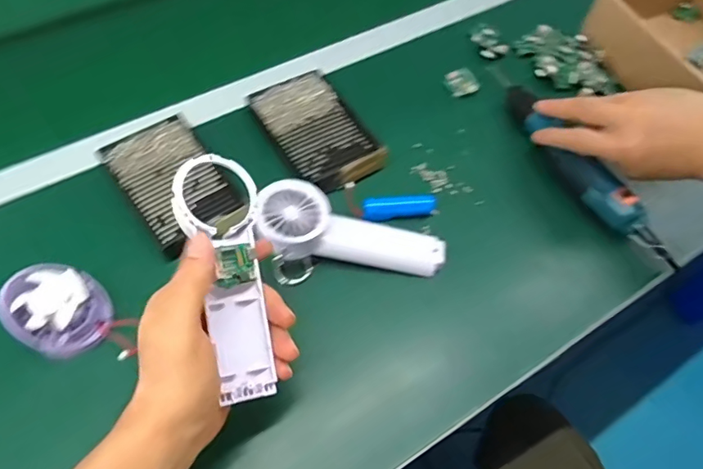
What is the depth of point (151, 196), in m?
0.47
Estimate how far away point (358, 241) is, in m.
0.44
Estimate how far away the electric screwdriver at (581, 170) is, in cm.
52.4
